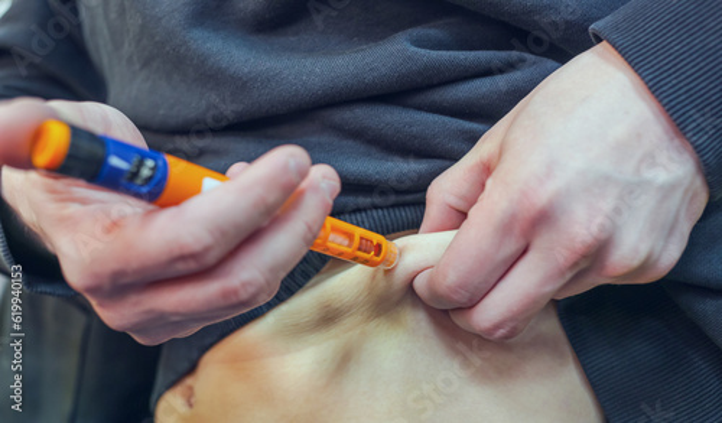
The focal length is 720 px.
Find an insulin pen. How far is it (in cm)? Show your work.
Pixel: (176, 184)
Edges: (35, 137), (396, 256)
Size in pixels = sqrt((396 - 35)**2 + (256 - 137)**2) = 380 px
Actual size ~ 14.5 cm
Distance from the camera = focal length * actual size / size in pixels = 720 * 14.5 / 380 = 27.5 cm
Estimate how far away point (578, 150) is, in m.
0.344
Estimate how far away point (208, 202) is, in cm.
27.8
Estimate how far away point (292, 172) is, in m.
0.283
